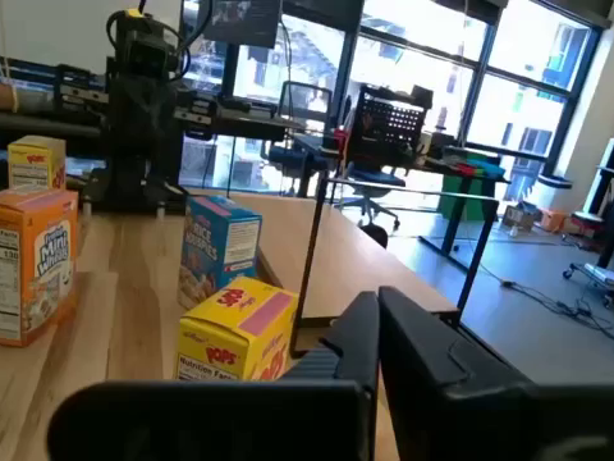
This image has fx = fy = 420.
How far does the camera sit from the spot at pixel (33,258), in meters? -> 0.35
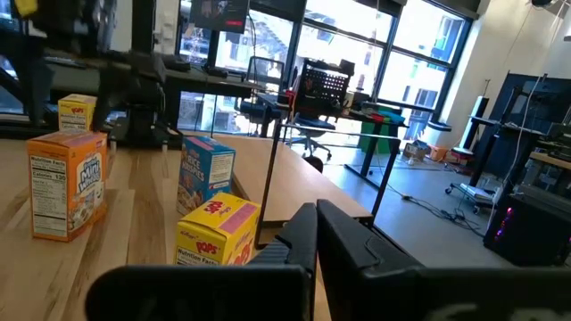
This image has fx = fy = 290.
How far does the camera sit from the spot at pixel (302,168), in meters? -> 0.63
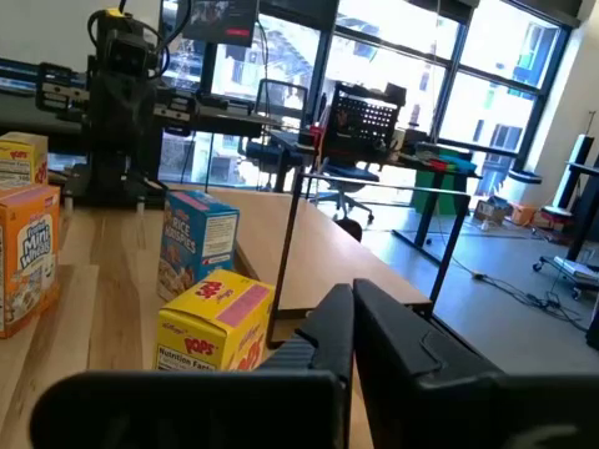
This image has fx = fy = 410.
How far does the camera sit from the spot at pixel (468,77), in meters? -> 4.18
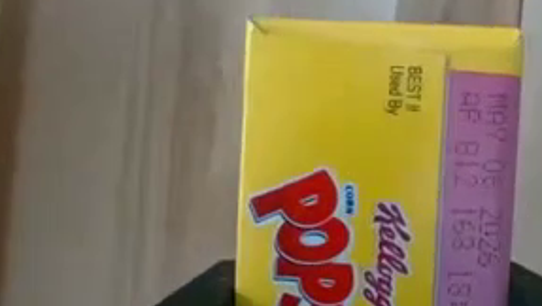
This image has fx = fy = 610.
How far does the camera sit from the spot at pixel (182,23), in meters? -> 0.22
